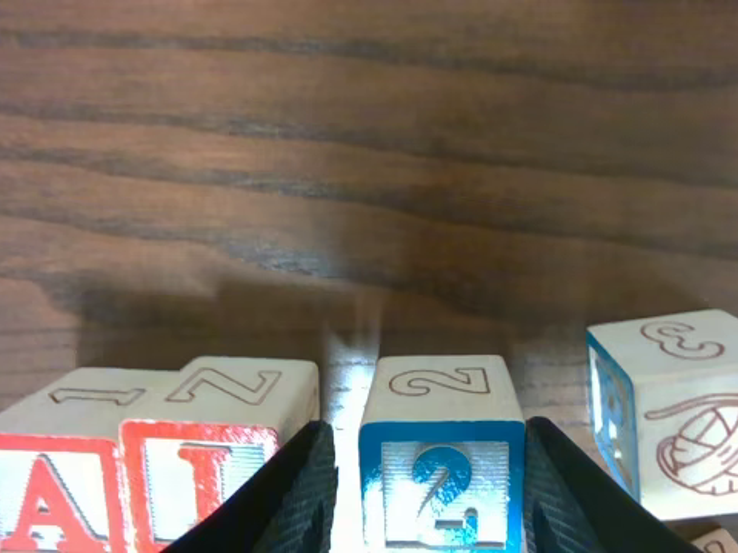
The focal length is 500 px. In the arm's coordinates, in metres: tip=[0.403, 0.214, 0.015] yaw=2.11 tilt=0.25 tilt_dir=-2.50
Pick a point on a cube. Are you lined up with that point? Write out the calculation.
Cube: at (442, 438)
Going straight down, the gripper lands at: (420, 457)
Offset right in the picture ≈ 0.004 m
Offset up in the picture ≈ 0.008 m
Picture right, in the arm's axes = (cos(yaw), sin(yaw)) = (cos(2.11), sin(2.11)) = (-0.513, 0.858)
Picture up, in the arm's axes = (-sin(yaw), cos(yaw)) = (-0.858, -0.513)
Move = offset right × picture right + offset up × picture up = 0.004 × (-0.513, 0.858) + 0.008 × (-0.858, -0.513) = (-0.009, -0.001) m
New position = tip + move = (0.403, 0.214) + (-0.009, -0.001) = (0.394, 0.213) m
Distance to move = √((-0.009)² + (-0.001)²) = 0.009 m
Lined up (within 0.02 m)? 0.009 < 0.02, so yes
